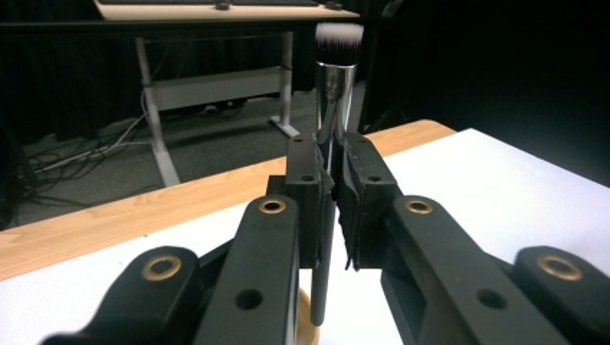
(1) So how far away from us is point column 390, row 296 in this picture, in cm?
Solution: About 8.2cm from the camera.
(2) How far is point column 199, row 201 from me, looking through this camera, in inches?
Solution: Roughly 15.9in from the viewpoint.
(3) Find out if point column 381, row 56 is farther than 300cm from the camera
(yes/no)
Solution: No.
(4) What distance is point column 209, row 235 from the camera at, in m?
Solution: Depth: 0.334m.
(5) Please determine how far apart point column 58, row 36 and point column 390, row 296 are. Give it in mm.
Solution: Estimated: 1008mm.
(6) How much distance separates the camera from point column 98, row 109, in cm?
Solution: The camera is 181.2cm from point column 98, row 109.
